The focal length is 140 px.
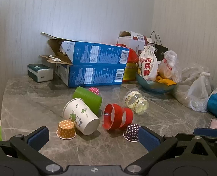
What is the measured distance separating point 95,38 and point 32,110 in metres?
0.645

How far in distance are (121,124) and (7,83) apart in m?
0.543

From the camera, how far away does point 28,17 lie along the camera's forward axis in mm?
564

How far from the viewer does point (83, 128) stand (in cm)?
30.3

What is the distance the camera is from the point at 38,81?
585 millimetres

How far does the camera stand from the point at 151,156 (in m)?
0.069

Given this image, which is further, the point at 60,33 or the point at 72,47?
the point at 60,33

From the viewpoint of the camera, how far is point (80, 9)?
0.726 meters

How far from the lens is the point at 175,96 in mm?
687

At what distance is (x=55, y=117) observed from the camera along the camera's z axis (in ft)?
1.216

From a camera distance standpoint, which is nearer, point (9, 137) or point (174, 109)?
point (9, 137)

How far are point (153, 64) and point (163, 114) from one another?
0.276 metres

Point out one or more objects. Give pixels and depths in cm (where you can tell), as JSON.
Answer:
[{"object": "red-banded clear cup", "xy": [117, 116]}, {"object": "green cup", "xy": [88, 99], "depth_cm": 39.9}, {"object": "pale band", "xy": [136, 102]}, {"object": "grey marble table", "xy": [28, 105], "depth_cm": 39.6}, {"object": "tissue pack", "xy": [39, 72], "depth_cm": 57.8}]

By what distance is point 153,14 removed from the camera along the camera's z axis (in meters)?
1.111

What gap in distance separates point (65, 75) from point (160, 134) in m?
0.456

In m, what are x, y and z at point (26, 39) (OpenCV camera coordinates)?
(-0.423, -0.265, 0.602)

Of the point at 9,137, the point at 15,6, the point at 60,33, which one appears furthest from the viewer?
the point at 60,33

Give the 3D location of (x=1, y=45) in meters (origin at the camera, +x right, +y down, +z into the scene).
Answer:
(-0.532, -0.229, 0.527)
